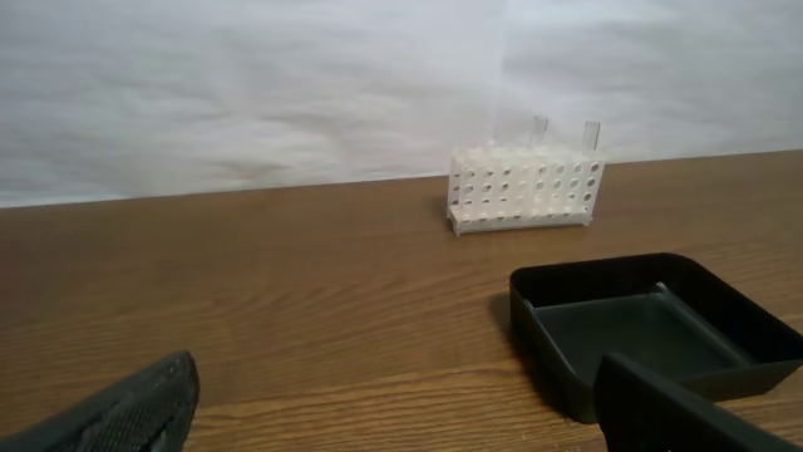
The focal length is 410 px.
Operator: From fingertips to the black tray at (645,306), what's the distance, in cm? A rough figure will do.
Robot: Approx. 37cm.
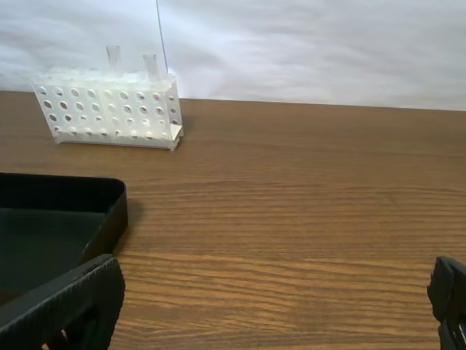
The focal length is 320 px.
Operator: From fingertips to the black tray at (55,223), what's the distance, in cm? A rough figure will do.
Robot: Approx. 32cm.
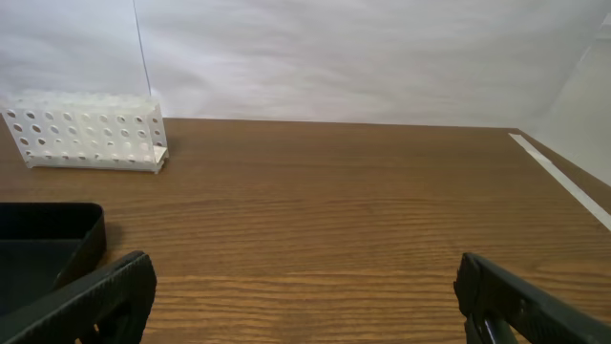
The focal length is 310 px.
Operator: From fingertips to the black tray at (52,232), what's the distance, in cm? A rough figure will do.
Robot: Approx. 34cm.
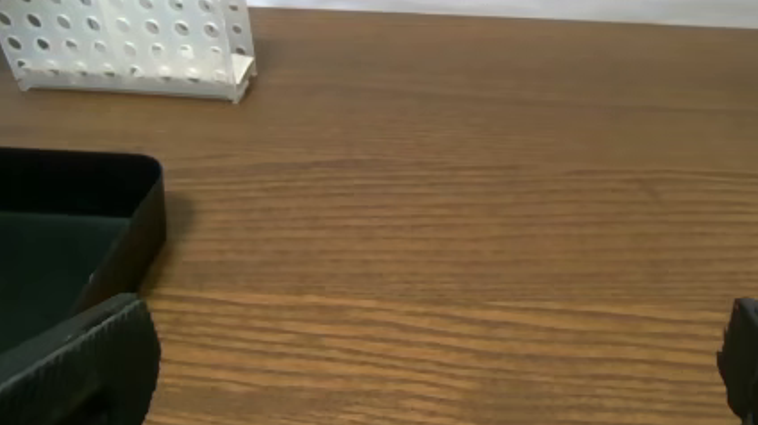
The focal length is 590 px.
Operator: From fingertips to the black tray at (16,231), what's the distance, in cm? A rough figure will do.
Robot: Approx. 33cm.
